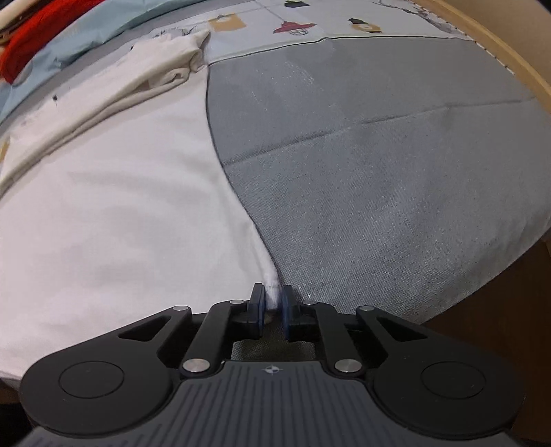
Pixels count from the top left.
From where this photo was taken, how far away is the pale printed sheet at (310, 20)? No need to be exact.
It's about 347 mm away.
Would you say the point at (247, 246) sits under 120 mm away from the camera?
nope
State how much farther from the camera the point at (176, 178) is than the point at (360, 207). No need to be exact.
Close to 29 mm.
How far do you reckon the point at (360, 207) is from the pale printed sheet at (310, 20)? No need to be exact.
It's about 395 mm.
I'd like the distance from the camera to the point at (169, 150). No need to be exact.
Close to 234 mm.
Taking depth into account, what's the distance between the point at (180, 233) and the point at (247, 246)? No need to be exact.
Close to 57 mm.
